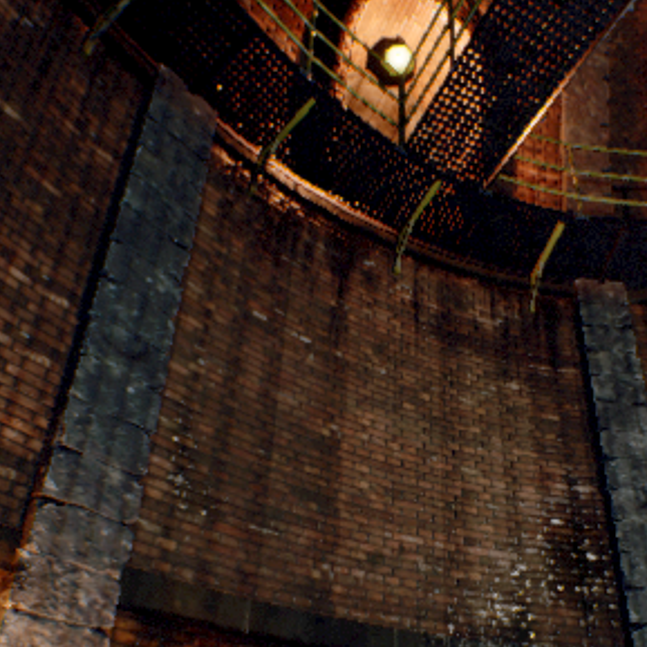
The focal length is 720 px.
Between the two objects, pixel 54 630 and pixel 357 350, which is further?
pixel 357 350

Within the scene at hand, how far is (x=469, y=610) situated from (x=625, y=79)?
27.8 ft

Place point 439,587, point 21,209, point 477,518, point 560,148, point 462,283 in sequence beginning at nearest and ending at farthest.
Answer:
point 21,209, point 439,587, point 477,518, point 462,283, point 560,148

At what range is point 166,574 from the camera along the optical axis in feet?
17.3

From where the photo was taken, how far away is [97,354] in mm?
5600

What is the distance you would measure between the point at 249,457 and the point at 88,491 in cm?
162

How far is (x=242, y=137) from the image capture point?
8334 mm

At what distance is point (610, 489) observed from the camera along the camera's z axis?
7.31 m

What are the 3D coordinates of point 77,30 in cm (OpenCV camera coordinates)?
(-205, -241, 730)

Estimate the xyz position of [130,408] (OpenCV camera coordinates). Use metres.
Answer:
(-1.39, 0.69, 5.57)

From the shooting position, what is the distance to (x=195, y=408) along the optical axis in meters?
6.25

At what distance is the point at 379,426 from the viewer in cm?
730

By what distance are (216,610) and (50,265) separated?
286 cm

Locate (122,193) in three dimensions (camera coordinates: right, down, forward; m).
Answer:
(-1.62, -0.98, 6.66)

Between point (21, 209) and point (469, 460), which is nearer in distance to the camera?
point (21, 209)

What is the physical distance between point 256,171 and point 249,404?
281cm

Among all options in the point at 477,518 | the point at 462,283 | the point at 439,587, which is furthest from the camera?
the point at 462,283

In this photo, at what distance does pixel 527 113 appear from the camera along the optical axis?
774 cm

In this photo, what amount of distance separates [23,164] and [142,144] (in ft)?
4.00

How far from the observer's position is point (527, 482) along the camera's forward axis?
7.42 meters

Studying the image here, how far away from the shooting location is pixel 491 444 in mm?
7652

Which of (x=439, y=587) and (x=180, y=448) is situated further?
(x=439, y=587)

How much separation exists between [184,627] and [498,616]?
301cm
